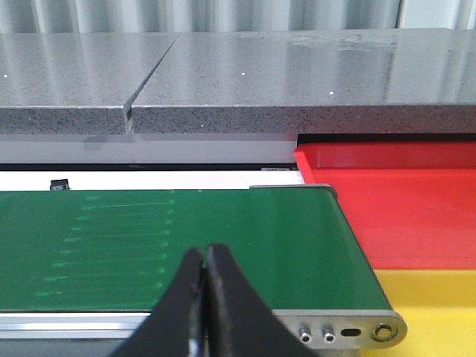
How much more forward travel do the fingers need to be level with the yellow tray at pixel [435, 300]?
0.178 m
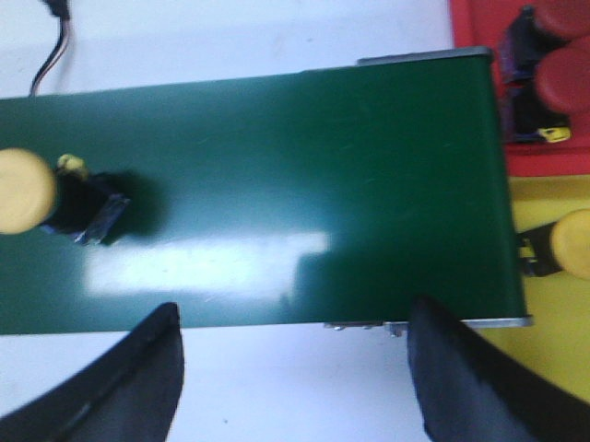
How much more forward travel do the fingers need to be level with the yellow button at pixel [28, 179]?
0.093 m
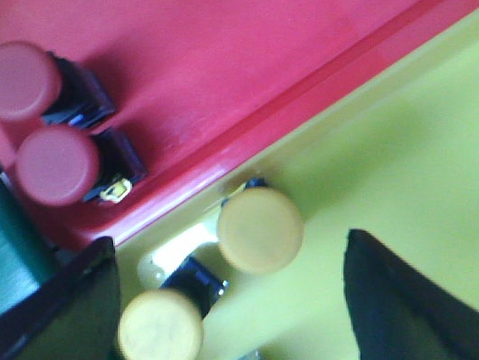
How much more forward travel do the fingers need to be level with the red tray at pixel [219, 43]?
0.180 m
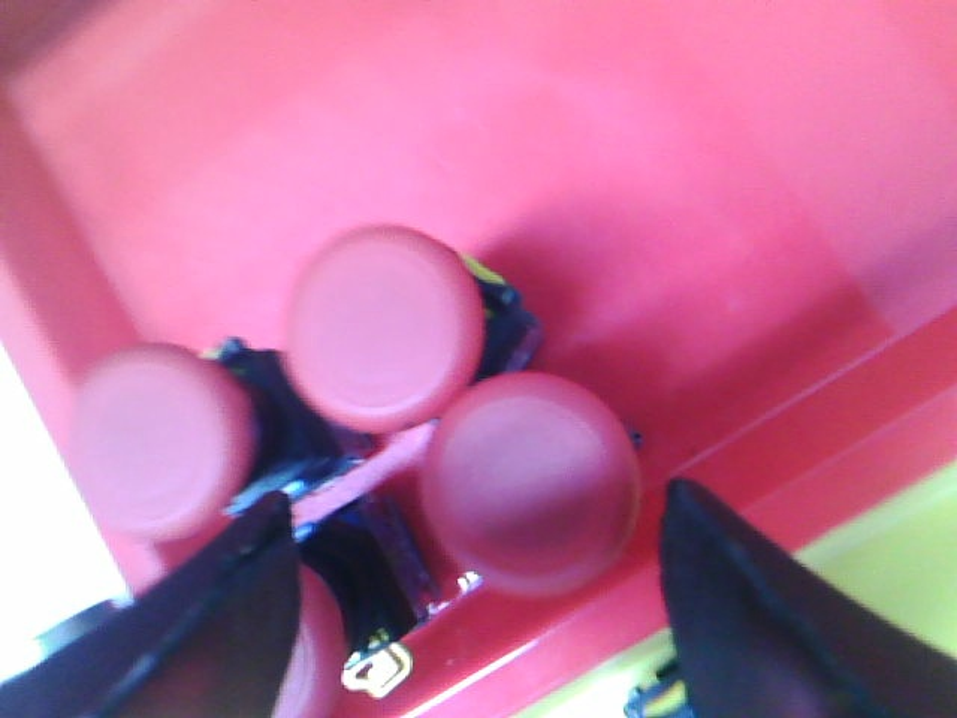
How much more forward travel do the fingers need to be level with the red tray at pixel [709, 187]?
0.101 m
